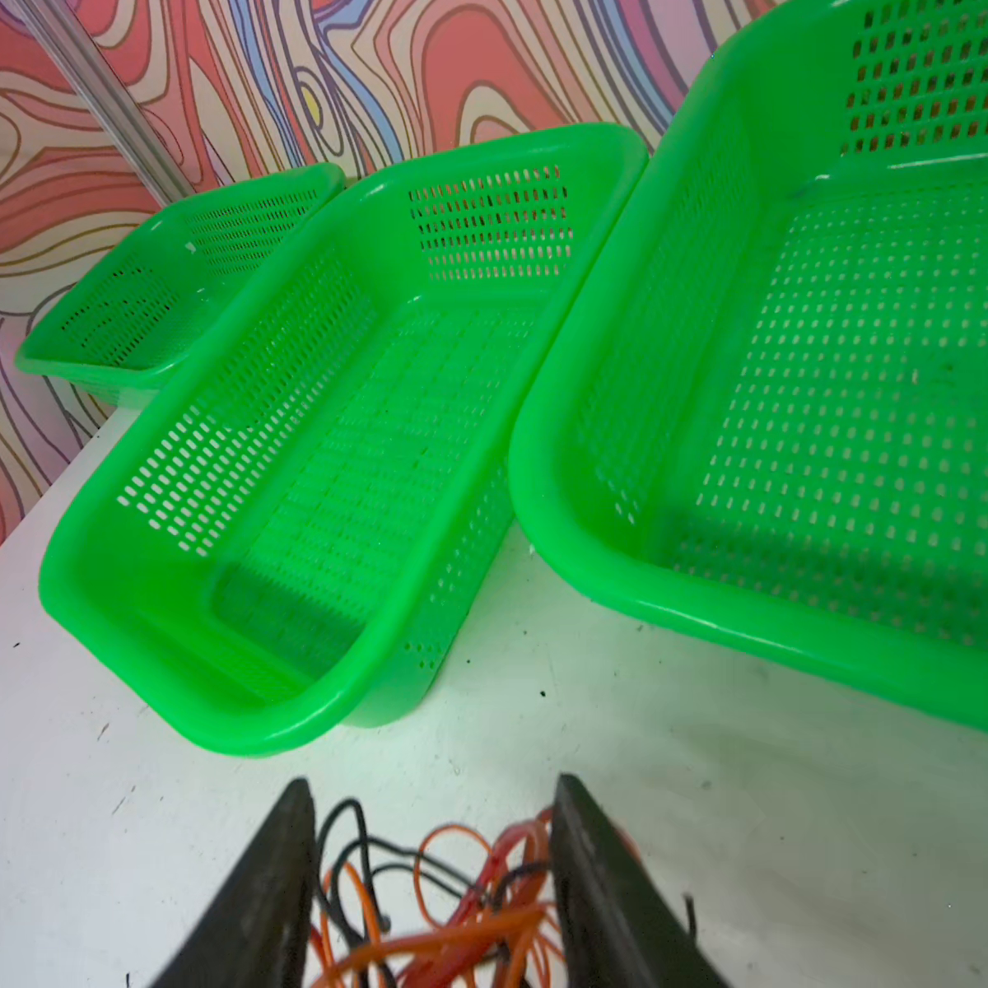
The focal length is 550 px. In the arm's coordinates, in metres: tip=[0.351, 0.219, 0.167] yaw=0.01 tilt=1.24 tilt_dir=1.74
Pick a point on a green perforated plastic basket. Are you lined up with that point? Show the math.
Green perforated plastic basket: pixel (881, 444)
Spot straight below the gripper: (594, 921)
Gap right in the image ≈ 0.164 m
Gap up in the image ≈ 0.153 m
Image right, in the arm's axes = (cos(yaw), sin(yaw)) = (cos(0.01), sin(0.01)) = (1.000, 0.010)
Image up, in the arm's axes = (-sin(yaw), cos(yaw)) = (-0.010, 1.000)
Move = gap right * image right + gap up * image up = 0.164 * (1.000, 0.010) + 0.153 * (-0.010, 1.000) = (0.162, 0.155) m
Goal = tip + move = (0.351, 0.219) + (0.162, 0.155) = (0.513, 0.374) m
Distance to move = sqrt(0.162^2 + 0.155^2) = 0.224 m
Lined up (within 0.02 m)? 0.224 >= 0.02, so no
